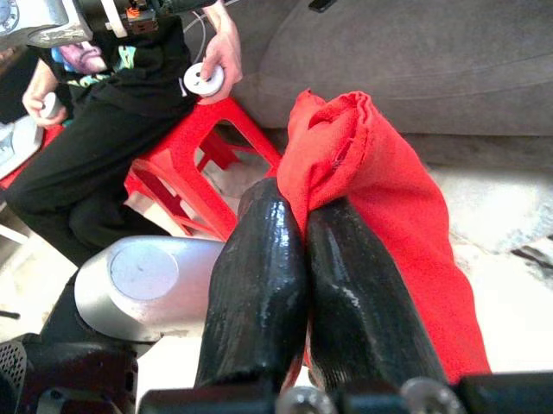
Of the two, the surface at column 318, row 261 and the surface at column 152, row 143, the one nearest the camera is the surface at column 318, row 261.
Of the two, the surface at column 104, row 251 and the surface at column 225, row 259, the one nearest the camera is the surface at column 225, row 259.
Of the two, the surface at column 38, row 114 and the surface at column 189, row 289, the one nearest the camera is the surface at column 189, row 289.
